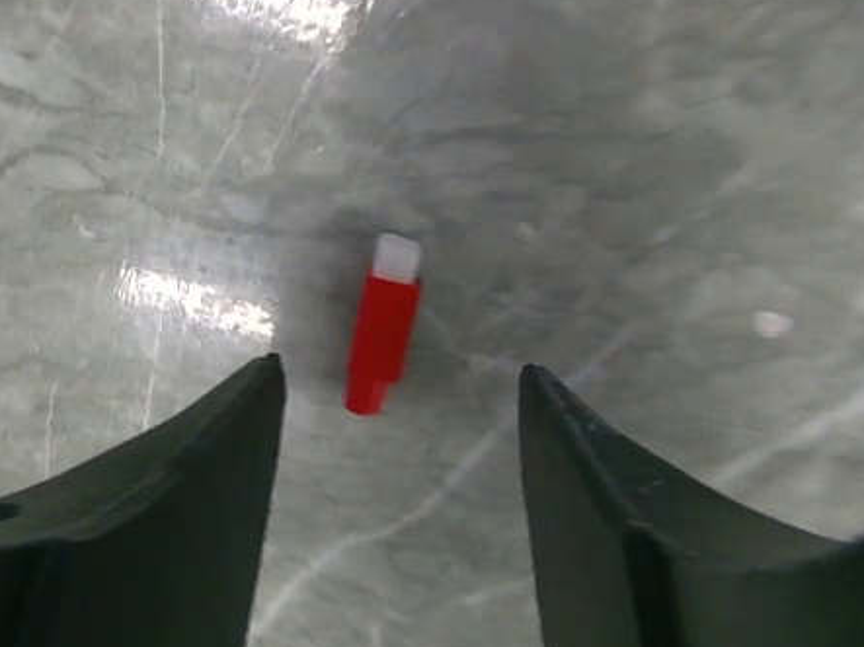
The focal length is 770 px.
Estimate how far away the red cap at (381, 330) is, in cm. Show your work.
True span ≈ 4.2 cm
Endpoints: (363, 416), (403, 237)
Apparent span = sqrt((403 - 363)^2 + (416 - 237)^2) = 183 px
Distance = focal length * true span / apparent span = 770 * 4.2 / 183 = 17.7 cm
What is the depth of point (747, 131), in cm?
16.7
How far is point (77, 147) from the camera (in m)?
0.165
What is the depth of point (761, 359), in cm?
18.3
